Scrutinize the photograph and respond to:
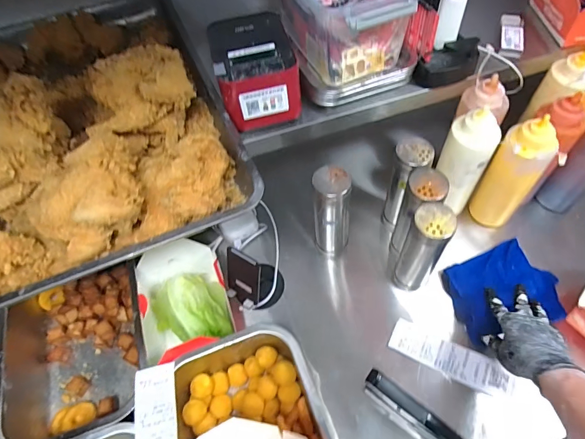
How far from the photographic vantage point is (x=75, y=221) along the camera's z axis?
444 mm

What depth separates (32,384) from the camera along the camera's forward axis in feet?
2.063

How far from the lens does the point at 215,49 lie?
0.573 metres

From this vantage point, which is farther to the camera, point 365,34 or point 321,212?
point 321,212

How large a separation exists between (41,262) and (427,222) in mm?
506

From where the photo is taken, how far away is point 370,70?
0.622 m

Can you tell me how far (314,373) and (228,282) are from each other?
46.3 centimetres

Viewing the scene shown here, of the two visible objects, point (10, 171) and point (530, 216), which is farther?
point (530, 216)

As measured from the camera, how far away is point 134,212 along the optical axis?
0.457 metres

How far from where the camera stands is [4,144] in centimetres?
48.1

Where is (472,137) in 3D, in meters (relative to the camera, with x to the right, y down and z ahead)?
(0.291, -0.133, 0.604)

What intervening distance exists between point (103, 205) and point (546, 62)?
793mm

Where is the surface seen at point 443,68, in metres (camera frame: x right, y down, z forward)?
(0.257, -0.256, 0.636)

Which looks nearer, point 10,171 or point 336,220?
point 10,171

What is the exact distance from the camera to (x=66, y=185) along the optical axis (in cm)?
45.4

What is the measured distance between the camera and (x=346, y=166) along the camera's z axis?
39.76 inches

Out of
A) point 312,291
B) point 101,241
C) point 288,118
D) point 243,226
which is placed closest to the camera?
point 101,241

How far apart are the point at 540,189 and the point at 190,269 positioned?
0.713 m

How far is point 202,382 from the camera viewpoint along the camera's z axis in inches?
23.96

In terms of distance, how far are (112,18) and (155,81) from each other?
1.232 ft

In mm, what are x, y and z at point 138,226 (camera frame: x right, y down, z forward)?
(-196, 9, 502)

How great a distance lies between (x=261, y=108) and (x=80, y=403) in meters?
0.550

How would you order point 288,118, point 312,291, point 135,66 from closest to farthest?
point 135,66 < point 288,118 < point 312,291
